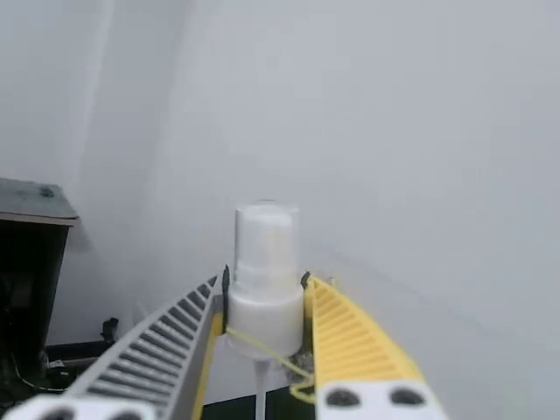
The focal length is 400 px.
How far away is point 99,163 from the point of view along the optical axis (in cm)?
101.4

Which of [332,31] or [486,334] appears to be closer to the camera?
[486,334]

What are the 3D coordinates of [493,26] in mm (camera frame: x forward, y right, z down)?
(424, 238, -190)

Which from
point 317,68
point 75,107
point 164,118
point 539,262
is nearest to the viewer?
point 539,262

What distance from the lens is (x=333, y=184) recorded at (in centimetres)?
55.3

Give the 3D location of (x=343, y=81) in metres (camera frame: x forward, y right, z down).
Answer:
(0.550, 0.102, -0.170)

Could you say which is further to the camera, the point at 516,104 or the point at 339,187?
the point at 339,187

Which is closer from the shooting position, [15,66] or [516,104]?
[516,104]

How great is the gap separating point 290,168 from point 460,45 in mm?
272

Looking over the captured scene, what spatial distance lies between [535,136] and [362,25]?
0.857 feet

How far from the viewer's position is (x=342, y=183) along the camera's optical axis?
1.781 feet

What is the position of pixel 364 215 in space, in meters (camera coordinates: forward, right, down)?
(0.518, 0.124, 0.014)

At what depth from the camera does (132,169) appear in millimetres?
924

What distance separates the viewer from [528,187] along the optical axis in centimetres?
39.5

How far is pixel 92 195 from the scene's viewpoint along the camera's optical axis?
3.399 feet

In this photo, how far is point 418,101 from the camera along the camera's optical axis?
1.559 feet

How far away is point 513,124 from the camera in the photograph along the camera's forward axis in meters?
0.408

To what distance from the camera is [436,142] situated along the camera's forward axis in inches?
18.06

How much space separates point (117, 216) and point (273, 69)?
554 mm

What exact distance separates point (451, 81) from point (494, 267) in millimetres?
209

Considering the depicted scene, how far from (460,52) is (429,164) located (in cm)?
12.7

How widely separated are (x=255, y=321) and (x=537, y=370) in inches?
15.35

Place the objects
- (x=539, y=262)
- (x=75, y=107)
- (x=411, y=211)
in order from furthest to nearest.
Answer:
(x=75, y=107), (x=411, y=211), (x=539, y=262)
